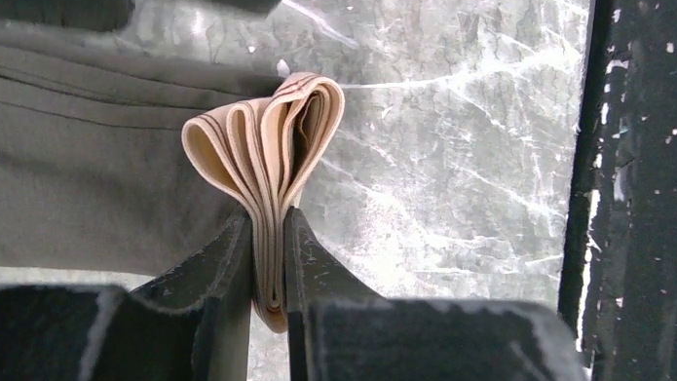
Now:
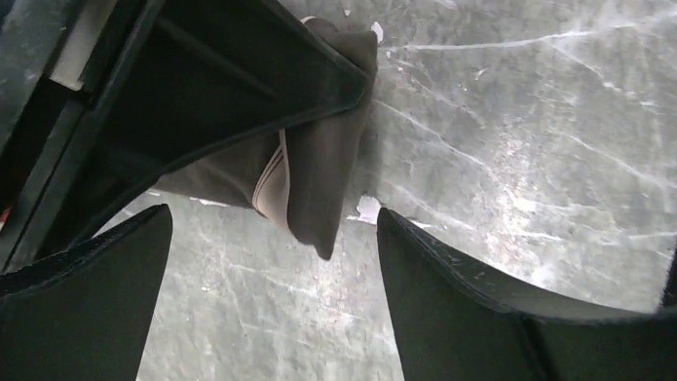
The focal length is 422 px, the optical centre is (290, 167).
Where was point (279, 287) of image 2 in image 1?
hidden
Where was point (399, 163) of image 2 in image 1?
[313, 206]
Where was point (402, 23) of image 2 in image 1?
[309, 62]
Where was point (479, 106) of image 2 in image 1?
[387, 144]
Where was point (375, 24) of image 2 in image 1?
[281, 62]
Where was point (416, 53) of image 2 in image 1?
hidden
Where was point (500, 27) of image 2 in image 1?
[400, 68]
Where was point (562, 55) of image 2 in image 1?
[455, 95]
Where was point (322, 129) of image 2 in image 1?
moved
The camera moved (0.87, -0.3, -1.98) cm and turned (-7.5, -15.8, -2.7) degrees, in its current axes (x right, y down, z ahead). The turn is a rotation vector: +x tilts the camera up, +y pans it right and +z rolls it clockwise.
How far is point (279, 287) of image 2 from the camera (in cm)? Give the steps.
Same point in image 1: hidden, so can't triangulate
Depth by eye ≈ 21.5 cm
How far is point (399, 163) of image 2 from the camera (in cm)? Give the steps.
Same point in image 1: (313, 206)
Lens distortion: small
With the camera's turn undone = (313, 206) rotated by (7.5, 15.8, 2.7) degrees = (434, 155)
Disparity in x = 434 − 399 = 35 px
Pixels from centre = 434 − 290 = 144 px
Depth = (focal length × move right − pixels from centre × move ahead) / disparity = (422 × 0.87 − 144 × (-1.98)) / 35 = (367.14 − (-285.12)) / 35 = 652.26 / 35 = 18.6 cm
